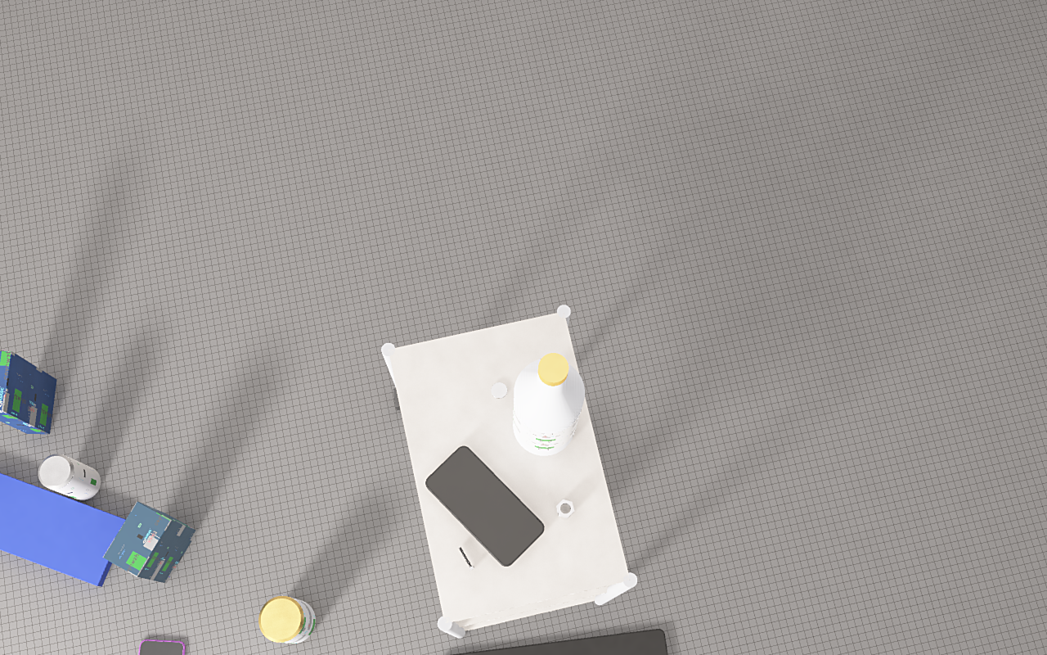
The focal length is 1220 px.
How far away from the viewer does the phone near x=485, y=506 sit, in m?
The distance between the lens and the phone near x=485, y=506 is 1.45 metres.
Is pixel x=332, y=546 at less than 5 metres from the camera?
yes
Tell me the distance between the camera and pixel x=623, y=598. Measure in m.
The camera depth at pixel x=623, y=598 is 1.91 metres.
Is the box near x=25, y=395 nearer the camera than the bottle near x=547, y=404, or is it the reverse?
Of the bottle near x=547, y=404 and the box near x=25, y=395, the one nearer the lens is the bottle.
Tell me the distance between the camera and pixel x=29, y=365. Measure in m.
The z-distance from the camera to pixel x=29, y=365 is 1.87 metres.
